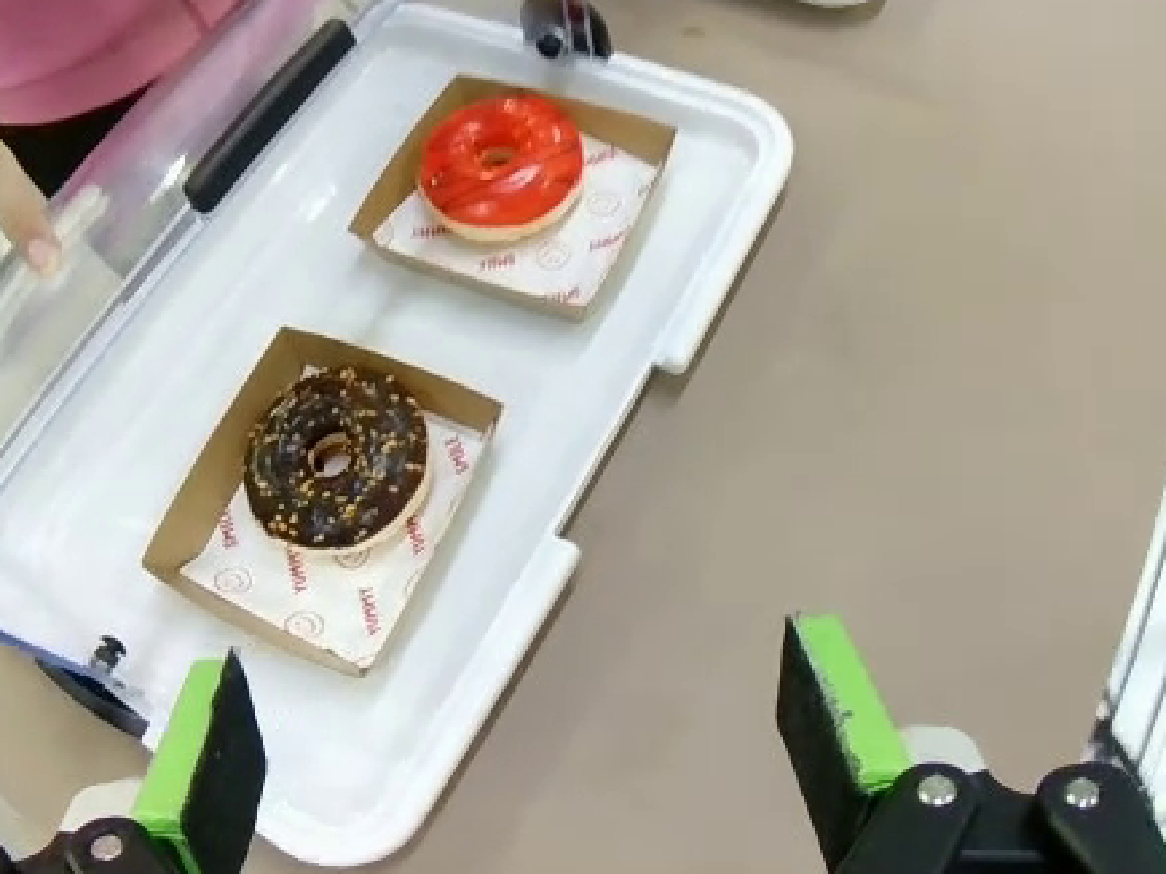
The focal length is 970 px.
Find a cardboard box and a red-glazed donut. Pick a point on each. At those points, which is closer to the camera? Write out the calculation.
Cardboard box: pixel (333, 612), depth ~ 43.8 cm
Red-glazed donut: pixel (505, 159), depth ~ 52.3 cm
Depths: 43.8 < 52.3
Answer: cardboard box
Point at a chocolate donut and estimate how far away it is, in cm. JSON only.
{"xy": [339, 454], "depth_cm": 46.0}
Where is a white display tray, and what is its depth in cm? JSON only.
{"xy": [46, 545], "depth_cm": 48.6}
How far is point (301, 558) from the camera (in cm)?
45.5
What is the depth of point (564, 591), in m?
0.434
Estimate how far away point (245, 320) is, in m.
0.533
